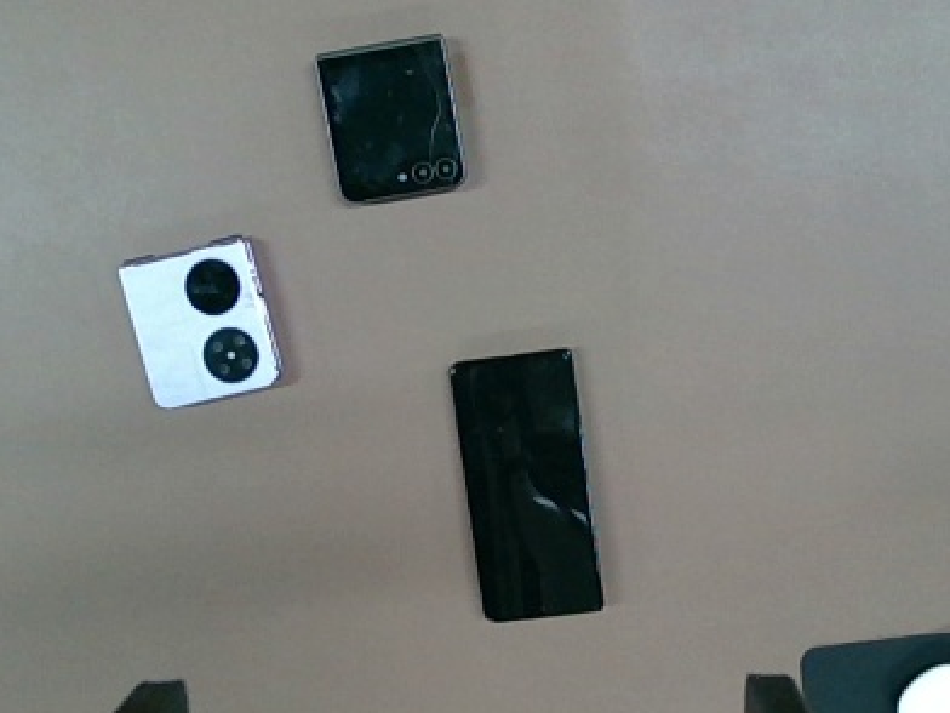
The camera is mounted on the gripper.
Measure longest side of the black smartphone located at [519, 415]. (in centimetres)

about 15.6 centimetres

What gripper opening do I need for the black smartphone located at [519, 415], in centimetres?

about 7.0 centimetres

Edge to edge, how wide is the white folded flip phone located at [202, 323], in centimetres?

about 7.7 centimetres

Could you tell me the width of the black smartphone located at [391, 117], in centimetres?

about 6.9 centimetres

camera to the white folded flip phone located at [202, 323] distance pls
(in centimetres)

about 53.2 centimetres

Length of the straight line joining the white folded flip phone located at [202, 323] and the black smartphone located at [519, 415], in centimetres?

about 18.8 centimetres

